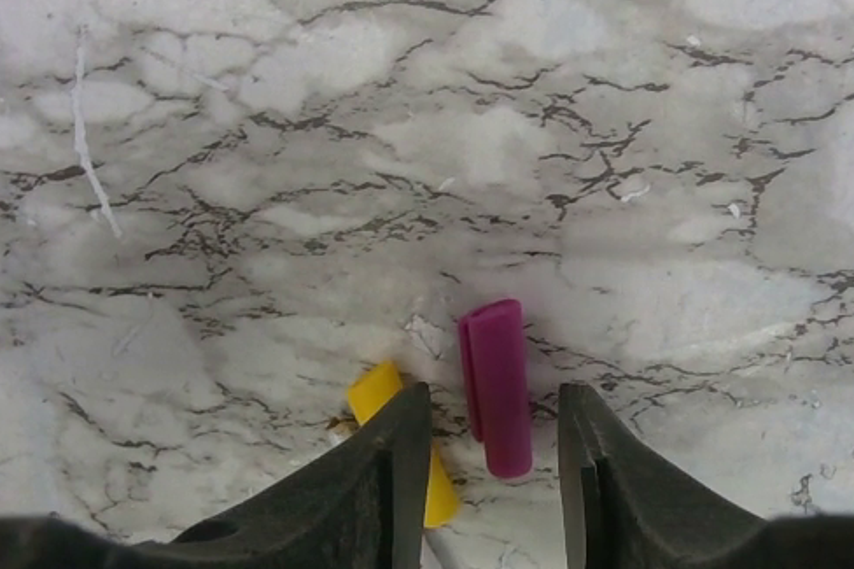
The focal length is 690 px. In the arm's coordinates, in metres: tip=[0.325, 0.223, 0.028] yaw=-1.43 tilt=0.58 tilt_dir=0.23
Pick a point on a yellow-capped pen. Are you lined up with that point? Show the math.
Yellow-capped pen: pixel (380, 382)
Spot straight below the gripper: (496, 387)
Gap right in the picture: about -0.026 m
Gap up in the picture: about 0.001 m
Picture right, in the arm's axes = (cos(yaw), sin(yaw)) = (cos(-1.43), sin(-1.43)) = (0.140, -0.990)
Picture up, in the arm's axes = (-sin(yaw), cos(yaw)) = (0.990, 0.140)
Move = gap right * picture right + gap up * picture up = -0.026 * (0.140, -0.990) + 0.001 * (0.990, 0.140) = (-0.003, 0.026) m
Target = tip + move = (0.325, 0.223) + (-0.003, 0.026) = (0.322, 0.249) m
Distance to move = sqrt((-0.003)^2 + 0.026^2) = 0.026 m
Lined up (within 0.02 m)? 0.026 >= 0.02, so no
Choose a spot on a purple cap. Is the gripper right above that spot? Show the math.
Purple cap: pixel (494, 347)
Spot straight below the gripper: (496, 387)
Gap right in the picture: about -0.001 m
Gap up in the picture: about 0.010 m
Picture right, in the arm's axes = (cos(yaw), sin(yaw)) = (cos(-1.43), sin(-1.43)) = (0.140, -0.990)
Picture up, in the arm's axes = (-sin(yaw), cos(yaw)) = (0.990, 0.140)
Move = gap right * picture right + gap up * picture up = -0.001 * (0.140, -0.990) + 0.010 * (0.990, 0.140) = (0.010, 0.002) m
Target = tip + move = (0.325, 0.223) + (0.010, 0.002) = (0.335, 0.225) m
Distance to move = sqrt(0.010^2 + 0.002^2) = 0.010 m
Lined up (within 0.02 m)? 0.010 < 0.02, so yes
